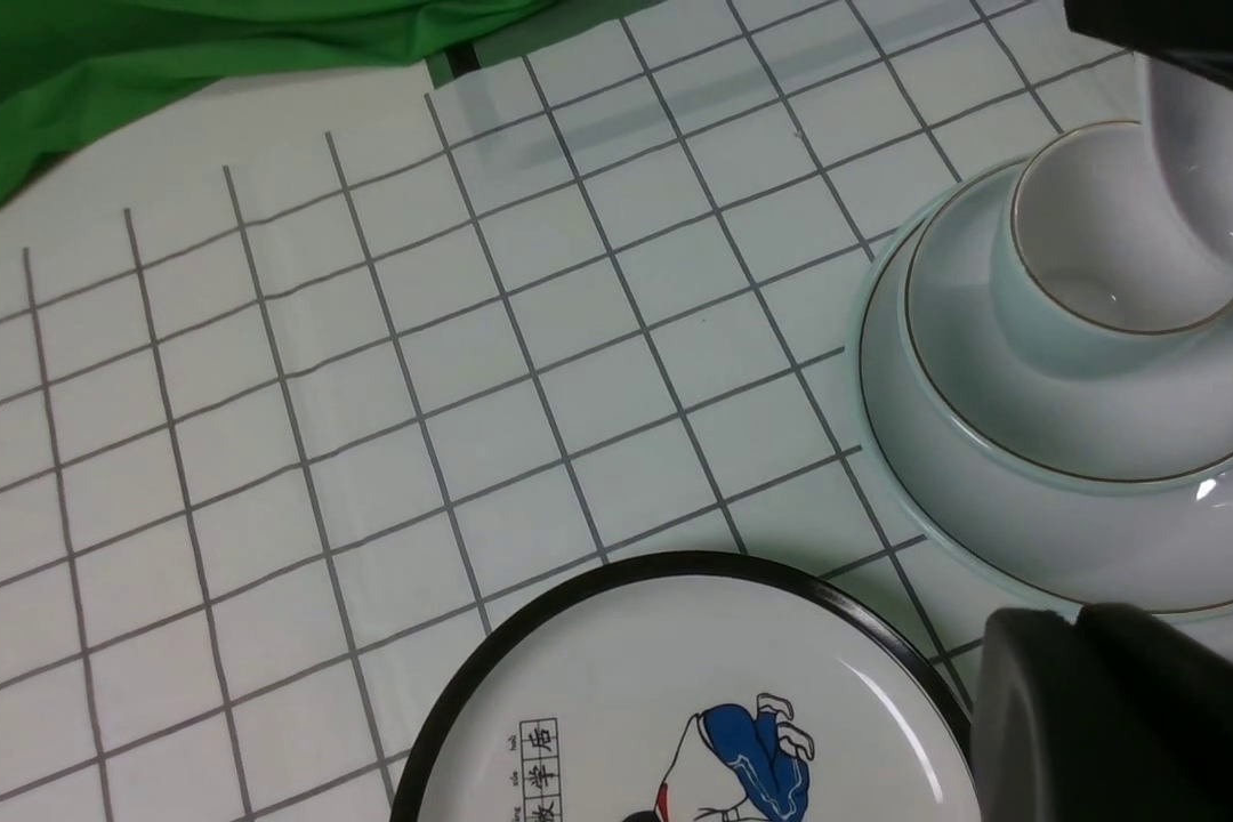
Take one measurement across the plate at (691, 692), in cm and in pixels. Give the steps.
Physical size ~ 16.0 cm
Opposite edges: (448, 686), (945, 686)
Apparent size = 945 - 448 = 497 px
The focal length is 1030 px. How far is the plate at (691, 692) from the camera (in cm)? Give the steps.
Depth = focal length * physical size / apparent size = 1030 * 16.0 / 497 = 33.2 cm
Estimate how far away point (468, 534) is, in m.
0.38
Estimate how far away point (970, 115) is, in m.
0.44
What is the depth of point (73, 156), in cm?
47.5
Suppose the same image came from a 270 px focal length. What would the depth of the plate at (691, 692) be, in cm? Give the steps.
Depth = focal length * physical size / apparent size = 270 * 16.0 / 497 = 8.7 cm
